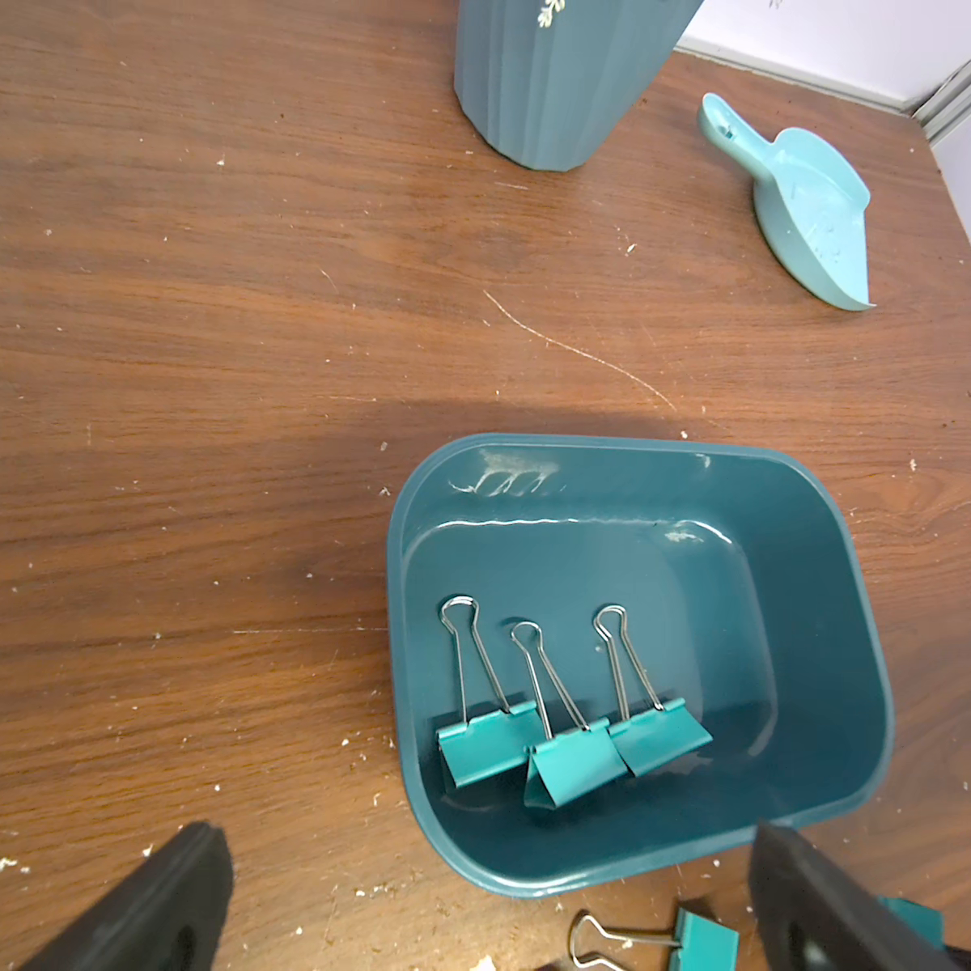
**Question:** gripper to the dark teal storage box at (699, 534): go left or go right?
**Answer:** Confirmed: right.

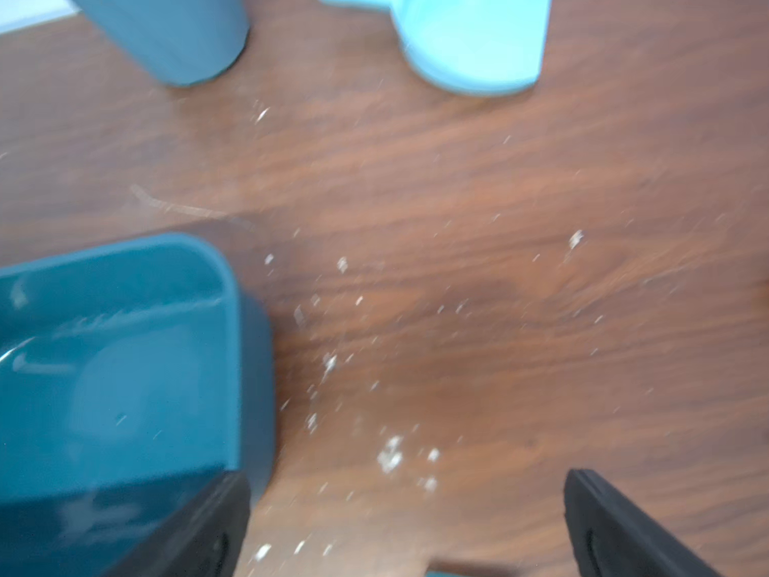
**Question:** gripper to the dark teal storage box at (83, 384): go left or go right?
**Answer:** Confirmed: left.

